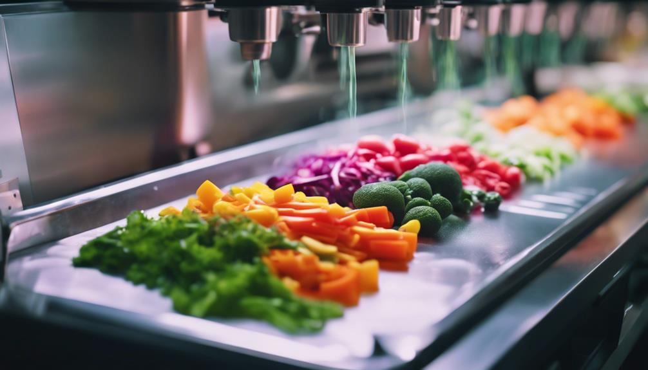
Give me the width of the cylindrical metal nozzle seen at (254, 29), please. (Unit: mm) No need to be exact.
63 mm
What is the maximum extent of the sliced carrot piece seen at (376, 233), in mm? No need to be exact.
56 mm
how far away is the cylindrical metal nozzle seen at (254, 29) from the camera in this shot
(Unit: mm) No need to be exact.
1244 mm
